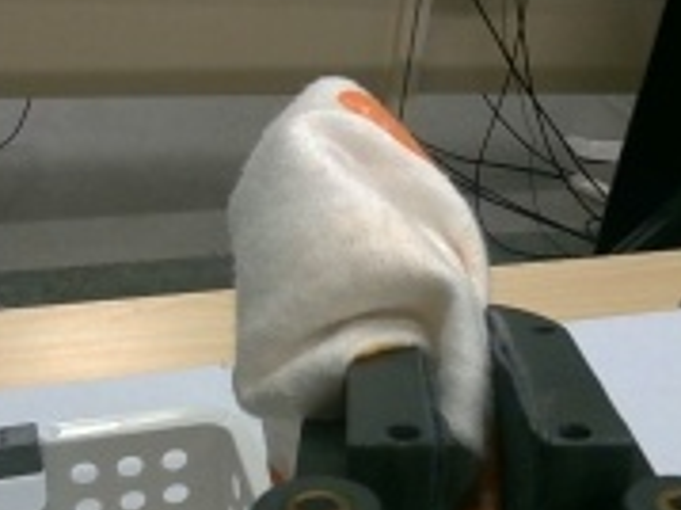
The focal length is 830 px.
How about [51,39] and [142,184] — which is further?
[142,184]

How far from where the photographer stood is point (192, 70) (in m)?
1.75

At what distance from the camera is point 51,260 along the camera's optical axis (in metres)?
1.77

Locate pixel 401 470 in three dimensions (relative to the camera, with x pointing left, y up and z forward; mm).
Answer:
(-6, -20, 77)

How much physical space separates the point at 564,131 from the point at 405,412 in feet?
7.73

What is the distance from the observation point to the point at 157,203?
2.02 m

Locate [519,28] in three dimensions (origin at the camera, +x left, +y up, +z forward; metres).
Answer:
(-0.381, 0.477, 1.773)

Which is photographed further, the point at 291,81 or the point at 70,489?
the point at 291,81

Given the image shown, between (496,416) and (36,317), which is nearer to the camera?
(496,416)

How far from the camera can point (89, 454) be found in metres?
0.27

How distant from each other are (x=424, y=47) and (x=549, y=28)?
0.905 feet

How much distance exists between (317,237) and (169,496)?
0.22 metres

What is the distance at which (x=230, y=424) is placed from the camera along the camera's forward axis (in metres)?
0.28

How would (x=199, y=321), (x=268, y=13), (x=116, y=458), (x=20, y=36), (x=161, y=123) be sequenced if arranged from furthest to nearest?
(x=161, y=123) > (x=268, y=13) > (x=20, y=36) > (x=199, y=321) > (x=116, y=458)

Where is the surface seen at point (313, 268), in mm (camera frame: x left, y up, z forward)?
(3, -2, 97)

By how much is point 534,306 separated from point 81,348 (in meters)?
0.29

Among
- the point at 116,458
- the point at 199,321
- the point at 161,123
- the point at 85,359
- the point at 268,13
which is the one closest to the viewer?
the point at 116,458

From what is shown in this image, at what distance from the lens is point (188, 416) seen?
0.28 meters

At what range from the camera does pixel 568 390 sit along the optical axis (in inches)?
3.40

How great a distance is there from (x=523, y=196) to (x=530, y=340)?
209.9cm

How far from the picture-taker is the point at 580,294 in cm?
58.4

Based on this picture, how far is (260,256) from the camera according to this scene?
10.5cm

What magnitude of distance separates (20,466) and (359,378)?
21.1 centimetres
